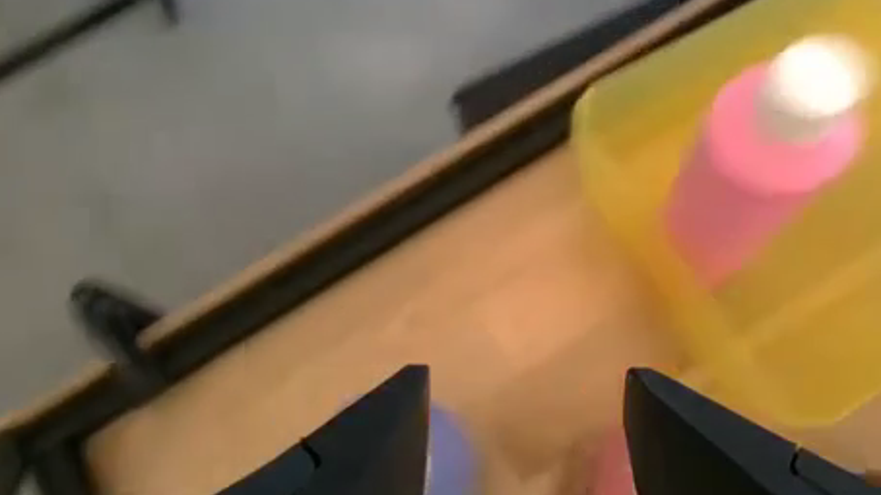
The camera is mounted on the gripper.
Q1. What is the forward (approach-axis) distance from the jaw tips to the pink bottle at 783,129? Round it.
A1. 11 cm

Q2. In the image from the wrist camera, what shift lines the gripper up on the white cap at 817,84? Round it.
A2. Right by 10 cm, up by 5 cm

Q3. Tell me how much farther the gripper must advance to line up with the white cap at 817,84. Round it.
A3. 11 cm

Q4. Could you work out how far sideways the hand must move to line up with the pink bottle at 783,129? Round it.
A4. Right by 9 cm

Q5. in gripper frame, up/down to the pink bottle at 783,129? Round it.
A5. Up by 3 cm

